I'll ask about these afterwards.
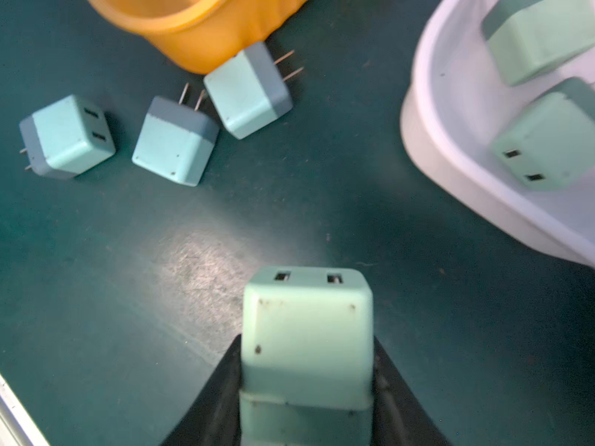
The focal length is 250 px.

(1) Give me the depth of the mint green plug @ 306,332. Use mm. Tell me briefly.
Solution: Looks like 72 millimetres.
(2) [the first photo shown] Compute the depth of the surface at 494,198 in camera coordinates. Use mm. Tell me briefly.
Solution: It's about 108 millimetres away.
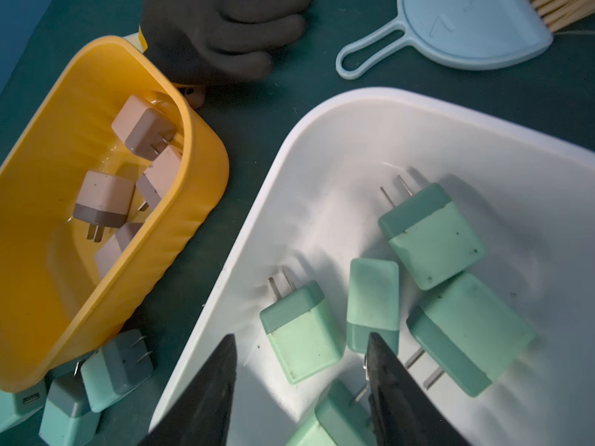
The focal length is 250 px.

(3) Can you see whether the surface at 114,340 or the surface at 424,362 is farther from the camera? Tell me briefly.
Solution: The surface at 114,340 lies farther out.
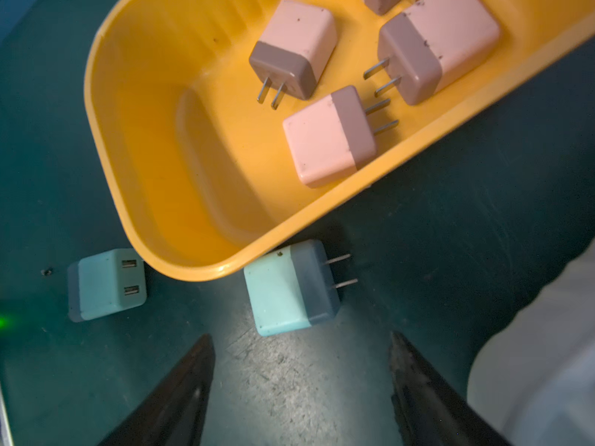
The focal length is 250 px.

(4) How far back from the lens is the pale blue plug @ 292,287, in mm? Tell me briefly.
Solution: It's roughly 136 millimetres from the lens.
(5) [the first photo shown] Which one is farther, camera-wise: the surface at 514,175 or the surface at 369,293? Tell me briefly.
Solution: The surface at 514,175 is more distant.
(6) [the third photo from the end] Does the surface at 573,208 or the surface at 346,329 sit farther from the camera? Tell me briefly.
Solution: the surface at 573,208
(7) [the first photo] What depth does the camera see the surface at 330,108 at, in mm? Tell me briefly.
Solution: Its depth is about 176 millimetres.
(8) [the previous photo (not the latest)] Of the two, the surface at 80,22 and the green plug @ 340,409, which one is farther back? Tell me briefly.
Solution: The surface at 80,22 is further away.
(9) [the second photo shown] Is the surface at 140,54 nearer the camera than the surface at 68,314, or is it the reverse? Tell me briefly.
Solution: That's the surface at 140,54.
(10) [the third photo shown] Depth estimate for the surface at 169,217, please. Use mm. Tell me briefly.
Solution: Around 136 millimetres.
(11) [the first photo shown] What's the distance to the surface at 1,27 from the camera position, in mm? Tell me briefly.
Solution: I'd estimate 202 millimetres.
